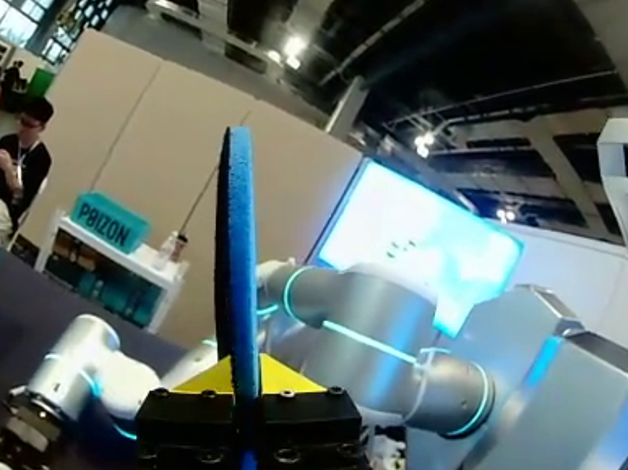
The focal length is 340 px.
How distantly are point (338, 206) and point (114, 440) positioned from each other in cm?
184.8

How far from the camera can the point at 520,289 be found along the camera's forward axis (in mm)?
490

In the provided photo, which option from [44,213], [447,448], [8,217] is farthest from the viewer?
[44,213]

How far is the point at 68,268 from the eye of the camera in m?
1.532

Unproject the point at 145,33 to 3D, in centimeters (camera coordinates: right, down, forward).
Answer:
(-354.8, -453.5, 596.5)

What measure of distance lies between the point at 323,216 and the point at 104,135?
64.10 inches

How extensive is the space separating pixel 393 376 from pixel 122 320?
0.905 meters

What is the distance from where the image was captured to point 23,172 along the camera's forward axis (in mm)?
1477

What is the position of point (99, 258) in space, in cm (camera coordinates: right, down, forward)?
(-114.2, 13.6, 158.5)

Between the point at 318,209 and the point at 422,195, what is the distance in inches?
26.50

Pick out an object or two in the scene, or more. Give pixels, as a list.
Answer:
- insole (237,250)

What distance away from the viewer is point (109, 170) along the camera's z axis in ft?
6.653

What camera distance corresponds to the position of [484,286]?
172.7 centimetres

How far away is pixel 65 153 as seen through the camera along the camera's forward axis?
76.65 inches

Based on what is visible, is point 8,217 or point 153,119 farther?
point 153,119

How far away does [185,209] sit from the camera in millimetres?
2112

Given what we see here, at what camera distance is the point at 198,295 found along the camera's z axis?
2138 millimetres

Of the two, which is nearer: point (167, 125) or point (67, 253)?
point (67, 253)
